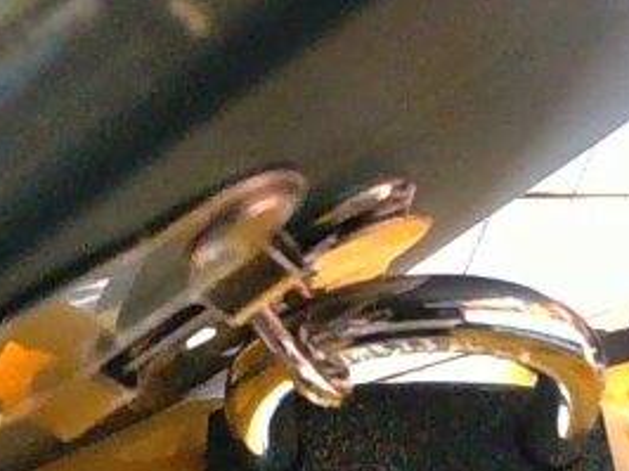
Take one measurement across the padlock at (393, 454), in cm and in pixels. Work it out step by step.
Physical size ≈ 3.3 cm
Edge pixels: (206, 454), (608, 454)
Size in the image = 608 − 206 = 402 px
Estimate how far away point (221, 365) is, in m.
0.075
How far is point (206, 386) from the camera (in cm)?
7.9
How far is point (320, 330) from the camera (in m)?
0.063
